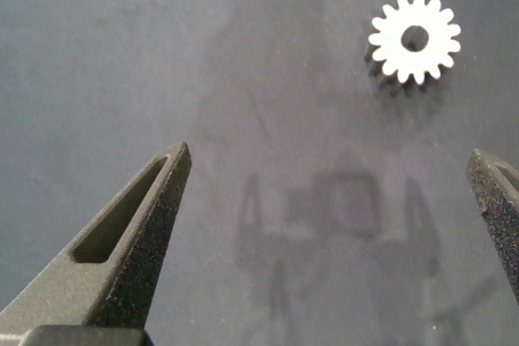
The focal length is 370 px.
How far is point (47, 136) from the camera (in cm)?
25.6
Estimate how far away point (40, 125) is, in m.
0.256
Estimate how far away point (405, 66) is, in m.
0.206
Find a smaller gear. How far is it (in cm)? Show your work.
Position in the image: (413, 43)
Edges: (398, 5), (425, 75)
Size in pixels = √((425 − 398)² + (75 − 5)²) = 75 px
Actual size ≈ 4.2 cm
Distance from the camera = focal length × actual size / size in pixels = 370 × 4.2 / 75 = 20.7 cm
